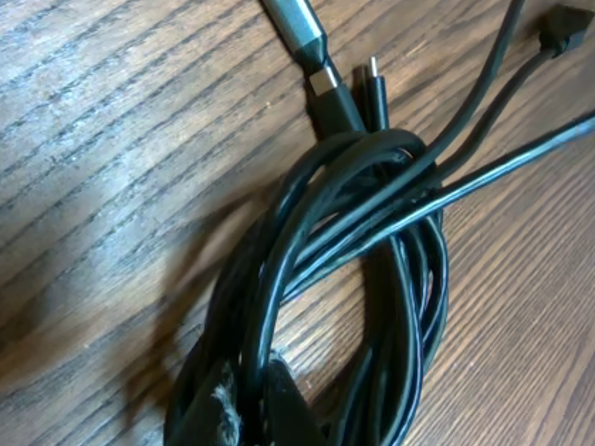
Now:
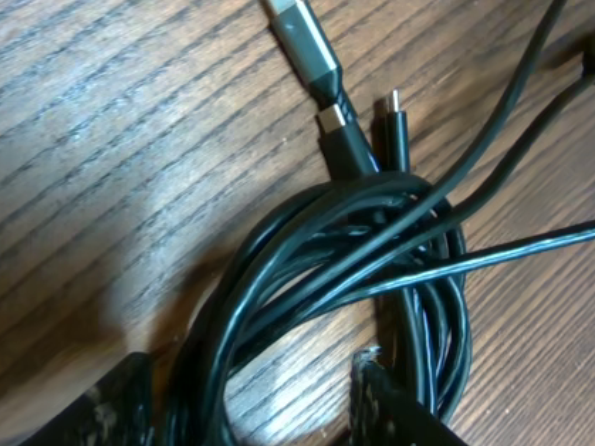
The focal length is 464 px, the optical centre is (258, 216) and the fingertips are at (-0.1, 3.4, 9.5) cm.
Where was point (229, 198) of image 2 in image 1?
[217, 158]
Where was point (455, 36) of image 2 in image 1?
[422, 11]
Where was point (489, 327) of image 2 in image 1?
[455, 285]
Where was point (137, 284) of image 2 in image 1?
[131, 240]
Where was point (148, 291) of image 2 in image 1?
[142, 247]
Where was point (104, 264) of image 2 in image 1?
[98, 221]
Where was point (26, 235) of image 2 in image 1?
[21, 190]
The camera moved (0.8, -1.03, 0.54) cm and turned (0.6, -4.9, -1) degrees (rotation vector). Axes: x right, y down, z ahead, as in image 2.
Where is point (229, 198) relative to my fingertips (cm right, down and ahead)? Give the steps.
In image 1: (217, 158)
Lens distortion: small
Without the rotation = (217, 158) rotated by (-0.6, 4.9, 1) degrees = (258, 163)
Disparity in y = 163 - 198 = -35 px
Pixels from centre = 163 - 216 = -53 px
Depth = (focal length * move down - pixels from centre * move ahead) / disparity = (464 * (-1.03) - (-53) * 0.54) / (-35) = (-477.92 - (-28.62)) / (-35) = -449.3 / (-35) = 12.8 cm
Right of the camera = (x - centre x) * depth / focal length = (229 - 258) * 12.8 / 464 = -0.8 cm
Down from the camera = (y - centre y) * depth / focal length = (198 - 216) * 12.8 / 464 = -0.5 cm
Offset = (right, down, depth) - fingertips = (-0.8, -0.5, 12.8) - (-0.1, 3.4, 9.5) = (-0.7, -3.9, 3.3) cm
Between the fingers? no
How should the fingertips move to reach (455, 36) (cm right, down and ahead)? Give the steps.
In image 1: (422, 11)
Lens distortion: small
Without the rotation = (422, 11) rotated by (-0.6, 4.9, 1) degrees = (471, 13)
Disparity in y = 13 - 36 = -23 px
Pixels from centre = 13 - 216 = -203 px
Depth = (focal length * move down - pixels from centre * move ahead) / disparity = (464 * (-1.03) - (-203) * 0.54) / (-23) = (-477.92 - (-109.62)) / (-23) = -368.3 / (-23) = 16.0 cm
Right of the camera = (x - centre x) * depth / focal length = (455 - 258) * 16.0 / 464 = 6.8 cm
Down from the camera = (y - centre y) * depth / focal length = (36 - 216) * 16.0 / 464 = -6.2 cm
Offset = (right, down, depth) - fingertips = (6.8, -6.2, 16.0) - (-0.1, 3.4, 9.5) = (6.9, -9.6, 6.5) cm
Between the fingers? no
